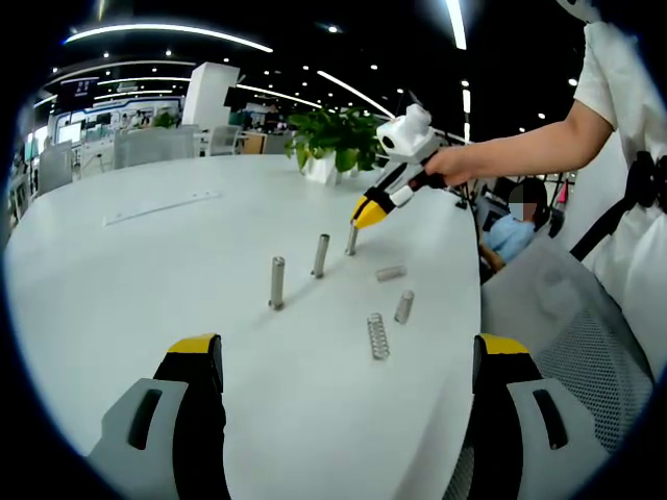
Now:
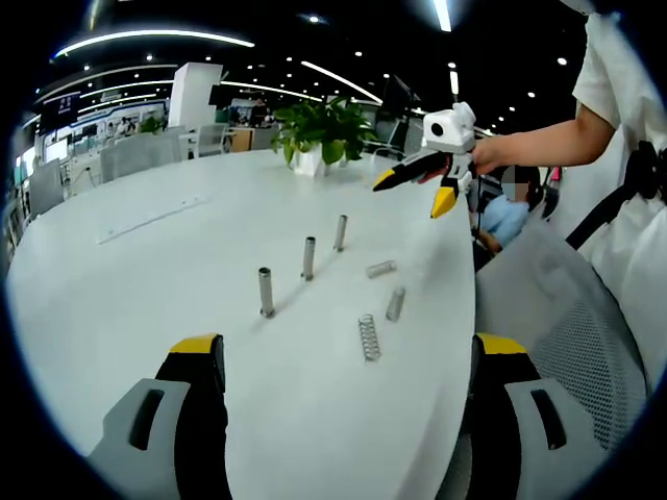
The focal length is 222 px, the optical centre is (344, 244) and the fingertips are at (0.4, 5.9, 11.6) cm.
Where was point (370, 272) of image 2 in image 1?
[379, 275]
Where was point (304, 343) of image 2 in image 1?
[312, 338]
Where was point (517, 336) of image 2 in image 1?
[519, 337]
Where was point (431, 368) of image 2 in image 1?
[437, 370]
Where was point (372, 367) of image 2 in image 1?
[379, 366]
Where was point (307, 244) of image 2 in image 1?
[321, 240]
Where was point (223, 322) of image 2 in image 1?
[229, 312]
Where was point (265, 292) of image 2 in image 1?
[276, 282]
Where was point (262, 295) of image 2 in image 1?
[272, 285]
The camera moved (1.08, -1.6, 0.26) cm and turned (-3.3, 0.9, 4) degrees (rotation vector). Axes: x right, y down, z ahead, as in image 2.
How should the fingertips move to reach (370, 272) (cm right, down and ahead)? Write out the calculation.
Same point in image 1: (379, 275)
Lens distortion: small
Without the rotation = (379, 275) rotated by (3.3, -0.9, -4) degrees = (377, 260)
Parallax in y = 260 - 272 = -12 px
Pixels from centre = 260 - 244 = 16 px
Depth = (focal length · move down - pixels from centre · move ahead) / parallax = (222 · (-1.6) - 16 · 0.26) / (-12) = (-355.2 - 4.16) / (-12) = -359.36 / (-12) = 29.9 cm
Right of the camera = (x - centre x) · depth / focal length = (370 - 344) · 29.9 / 222 = 3.5 cm
Down from the camera = (y - centre y) · depth / focal length = (272 - 244) · 29.9 / 222 = 3.8 cm
From the fingertips = (right, down, depth) - fingertips = (3.5, 3.8, 29.9) - (0.4, 5.9, 11.6) = (3.1, -2.1, 18.3) cm
Between the fingers? no
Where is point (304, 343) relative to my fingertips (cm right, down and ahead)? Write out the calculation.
Same point in image 1: (312, 338)
Lens distortion: too large to triangulate
Depth by eye ≈ 19.4 cm
Right of the camera ≈ -3.7 cm
Down from the camera ≈ 9.4 cm
From the fingertips = (right, down, depth) - fingertips = (-3.7, 9.4, 19.4) - (0.4, 5.9, 11.6) = (-4.1, 3.5, 7.8) cm
Between the fingers? no
